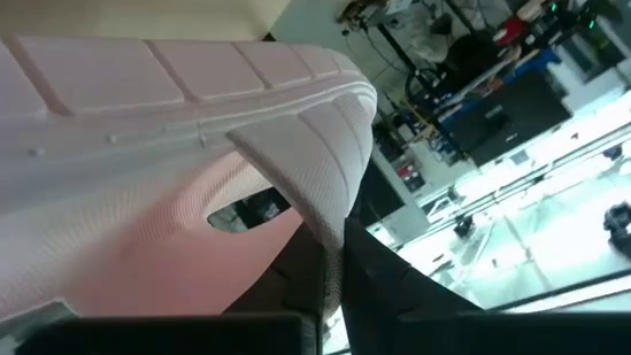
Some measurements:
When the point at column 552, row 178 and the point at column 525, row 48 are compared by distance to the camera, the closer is the point at column 525, row 48.
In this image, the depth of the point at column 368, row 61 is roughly 336 centimetres.
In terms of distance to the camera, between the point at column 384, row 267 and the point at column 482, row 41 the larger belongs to the point at column 482, row 41.
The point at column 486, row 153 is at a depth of 282 centimetres.
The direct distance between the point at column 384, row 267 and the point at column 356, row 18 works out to 303 centimetres.
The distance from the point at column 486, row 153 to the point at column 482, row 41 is 84 centimetres.
